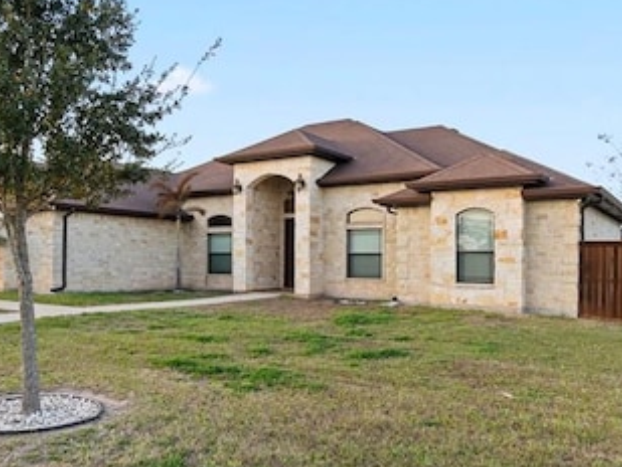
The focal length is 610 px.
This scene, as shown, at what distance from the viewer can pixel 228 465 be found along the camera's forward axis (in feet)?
14.4

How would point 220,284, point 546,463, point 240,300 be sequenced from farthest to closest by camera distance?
point 220,284, point 240,300, point 546,463

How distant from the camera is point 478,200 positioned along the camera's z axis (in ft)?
50.4

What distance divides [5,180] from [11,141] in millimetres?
435

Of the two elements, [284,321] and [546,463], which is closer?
[546,463]

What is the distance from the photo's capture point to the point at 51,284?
1841 centimetres

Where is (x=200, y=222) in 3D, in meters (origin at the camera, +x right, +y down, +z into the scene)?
(-4.07, -0.42, 21.76)

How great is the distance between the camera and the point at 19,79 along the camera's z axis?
193 inches

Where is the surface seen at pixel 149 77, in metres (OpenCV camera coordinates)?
(-1.61, -1.56, 5.86)

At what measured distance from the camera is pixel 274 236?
21.1 meters

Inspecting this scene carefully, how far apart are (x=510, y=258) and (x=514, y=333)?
362cm

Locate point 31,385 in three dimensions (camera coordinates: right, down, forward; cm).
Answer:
(-268, 145, 563)

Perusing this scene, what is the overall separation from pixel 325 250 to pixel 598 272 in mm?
7631

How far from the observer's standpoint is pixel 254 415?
564cm

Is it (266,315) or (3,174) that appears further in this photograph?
(266,315)

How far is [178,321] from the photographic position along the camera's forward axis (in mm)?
12718

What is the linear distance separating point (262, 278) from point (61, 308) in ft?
24.4

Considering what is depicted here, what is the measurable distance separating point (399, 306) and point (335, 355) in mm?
7492

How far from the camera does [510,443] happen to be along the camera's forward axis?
5.05 meters

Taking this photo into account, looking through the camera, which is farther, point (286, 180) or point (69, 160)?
point (286, 180)

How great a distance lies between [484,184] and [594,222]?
13.4ft

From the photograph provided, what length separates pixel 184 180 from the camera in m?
21.2

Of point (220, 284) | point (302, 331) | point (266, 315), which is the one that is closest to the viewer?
point (302, 331)
